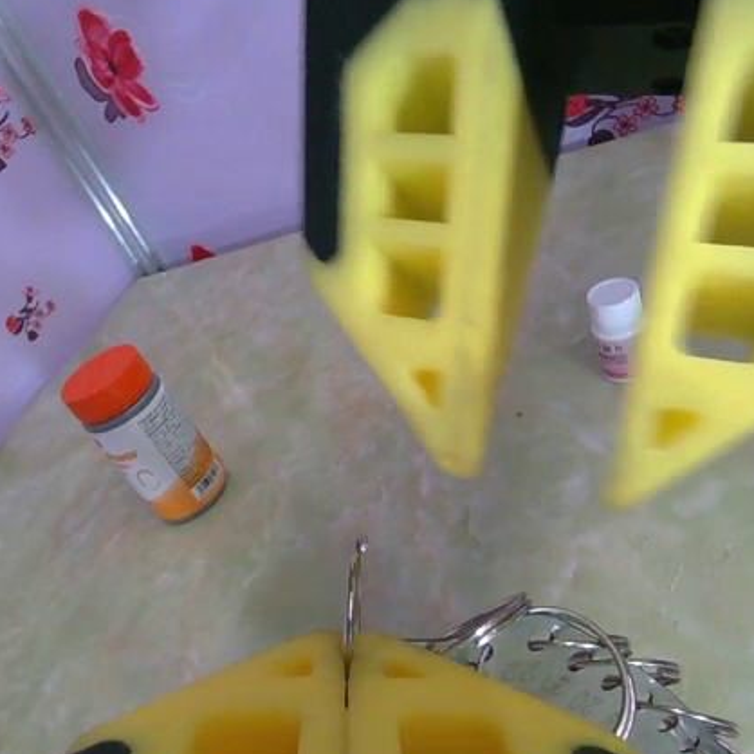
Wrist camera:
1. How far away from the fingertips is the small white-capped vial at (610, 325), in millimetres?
308
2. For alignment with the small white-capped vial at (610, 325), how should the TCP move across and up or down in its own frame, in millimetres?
right by 133, down by 69
